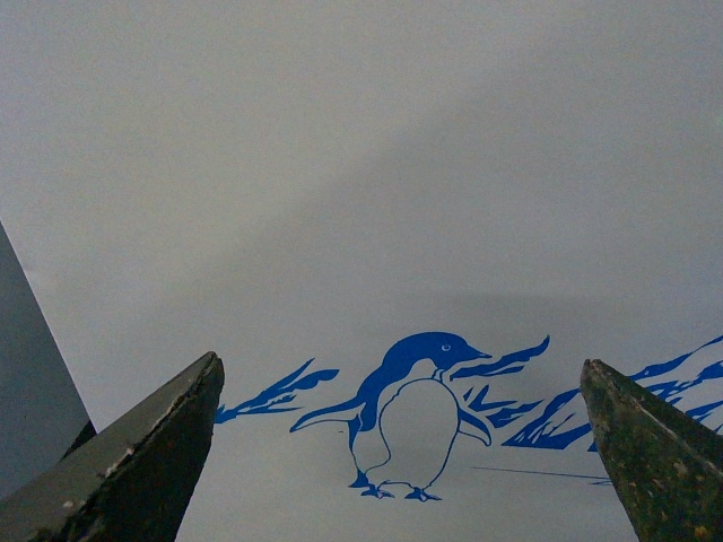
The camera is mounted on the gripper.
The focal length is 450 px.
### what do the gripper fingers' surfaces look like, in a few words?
dark, rough and speckled

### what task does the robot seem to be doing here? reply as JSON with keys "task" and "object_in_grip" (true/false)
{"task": "unclear, open gripper facing a pale printed surface", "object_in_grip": false}

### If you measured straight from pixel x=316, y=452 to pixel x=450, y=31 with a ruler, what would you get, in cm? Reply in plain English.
About 21.8 centimetres apart.

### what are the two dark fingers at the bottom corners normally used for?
gripping and holding objects

